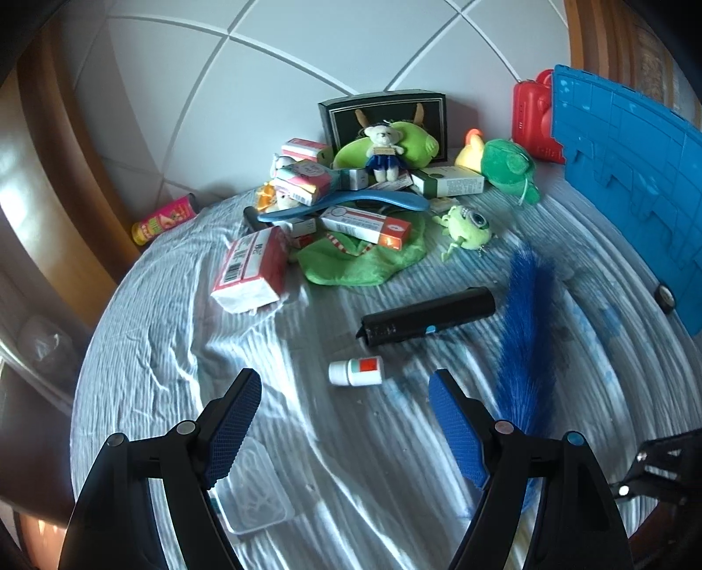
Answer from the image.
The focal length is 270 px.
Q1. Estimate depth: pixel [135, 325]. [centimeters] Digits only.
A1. 38.6

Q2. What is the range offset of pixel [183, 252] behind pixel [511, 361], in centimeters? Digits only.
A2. 27.8

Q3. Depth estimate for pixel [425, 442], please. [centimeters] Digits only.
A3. 21.1

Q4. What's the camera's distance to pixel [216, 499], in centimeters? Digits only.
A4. 18.9

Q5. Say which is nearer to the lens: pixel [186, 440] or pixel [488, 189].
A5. pixel [186, 440]

